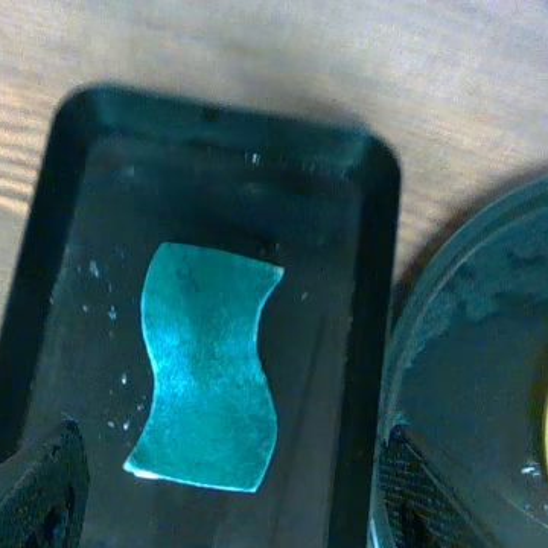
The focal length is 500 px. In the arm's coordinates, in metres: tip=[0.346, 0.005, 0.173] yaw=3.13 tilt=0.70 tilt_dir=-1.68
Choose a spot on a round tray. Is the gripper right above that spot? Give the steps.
Round tray: at (475, 305)
Where the gripper would land: (205, 415)
Gap right in the image ≈ 0.157 m
Gap up in the image ≈ 0.063 m
Image right, in the arm's axes = (cos(yaw), sin(yaw)) = (cos(3.13), sin(3.13)) = (-1.000, 0.012)
Image up, in the arm's axes = (-sin(yaw), cos(yaw)) = (-0.012, -1.000)
Move = gap right * image right + gap up * image up = 0.157 * (-1.000, 0.012) + 0.063 * (-0.012, -1.000) = (-0.158, -0.061) m
Target = tip + move = (0.346, 0.005) + (-0.158, -0.061) = (0.188, -0.056) m
Distance to move = sqrt((-0.158)^2 + (-0.061)^2) = 0.169 m
Lined up (within 0.02 m)? 0.169 >= 0.02, so no
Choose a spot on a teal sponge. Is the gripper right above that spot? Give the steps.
Teal sponge: at (206, 366)
Where the gripper would land: (205, 415)
Gap right in the image ≈ 0.000 m
Gap up in the image ≈ 0.024 m
Image right, in the arm's axes = (cos(yaw), sin(yaw)) = (cos(3.13), sin(3.13)) = (-1.000, 0.012)
Image up, in the arm's axes = (-sin(yaw), cos(yaw)) = (-0.012, -1.000)
Move = gap right * image right + gap up * image up = 0.000 * (-1.000, 0.012) + 0.024 * (-0.012, -1.000) = (0.000, -0.024) m
Target = tip + move = (0.346, 0.005) + (0.000, -0.024) = (0.346, -0.019) m
Distance to move = sqrt(0.000^2 + (-0.024)^2) = 0.024 m
Lined up (within 0.02 m)? 0.024 >= 0.02, so no
